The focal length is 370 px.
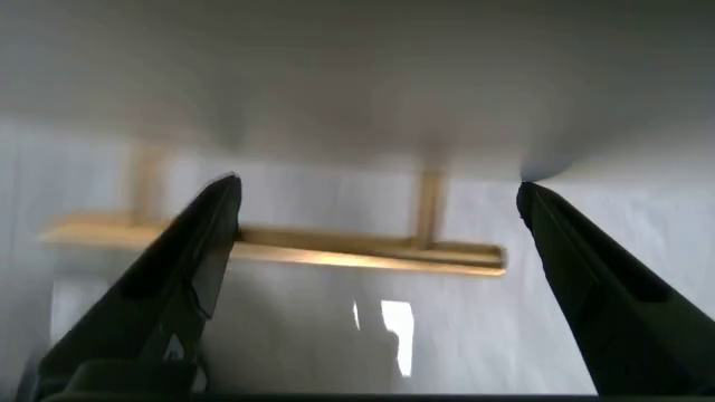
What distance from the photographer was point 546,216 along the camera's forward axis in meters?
0.106
